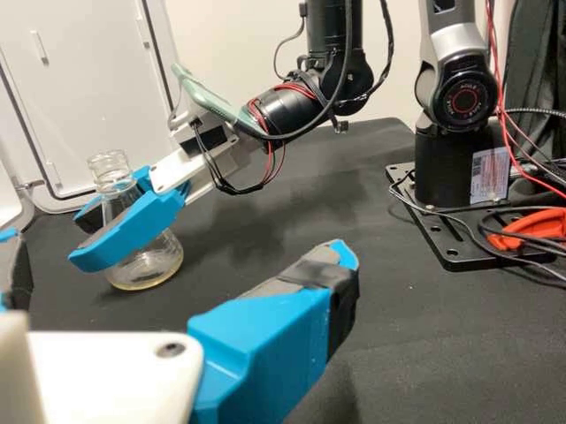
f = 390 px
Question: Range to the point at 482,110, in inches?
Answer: 14.1 inches

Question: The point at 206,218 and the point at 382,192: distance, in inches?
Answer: 9.2 inches

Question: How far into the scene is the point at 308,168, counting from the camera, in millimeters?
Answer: 638 millimeters

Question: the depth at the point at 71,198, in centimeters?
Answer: 60.8 centimeters

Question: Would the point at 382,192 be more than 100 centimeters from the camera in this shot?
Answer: No

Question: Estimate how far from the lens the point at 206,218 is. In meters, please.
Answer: 0.523 meters

